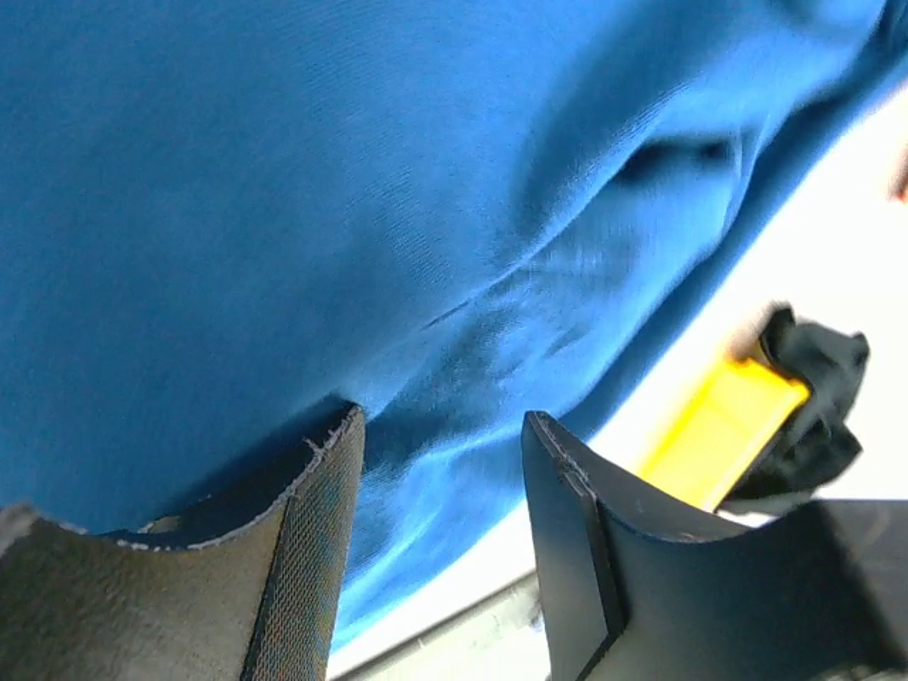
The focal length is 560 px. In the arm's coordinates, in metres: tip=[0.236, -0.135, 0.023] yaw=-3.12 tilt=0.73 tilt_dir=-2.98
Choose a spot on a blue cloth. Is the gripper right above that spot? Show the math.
Blue cloth: at (449, 216)
Spot straight below the gripper: (416, 388)
Gap right in the image ≈ 0.012 m
Gap up in the image ≈ 0.050 m
Image right, in the arm's axes = (cos(yaw), sin(yaw)) = (cos(-3.12), sin(-3.12)) = (-1.000, -0.022)
Image up, in the arm's axes = (-sin(yaw), cos(yaw)) = (0.022, -1.000)
Move = gap right × image right + gap up × image up = 0.012 × (-1.000, -0.022) + 0.050 × (0.022, -1.000) = (-0.011, -0.050) m
Target = tip + move = (0.236, -0.135) + (-0.011, -0.050) = (0.225, -0.185) m
Distance to move = √((-0.011)² + (-0.050)²) = 0.051 m
Lined up (within 0.02 m)? 0.051 ≥ 0.02, so no
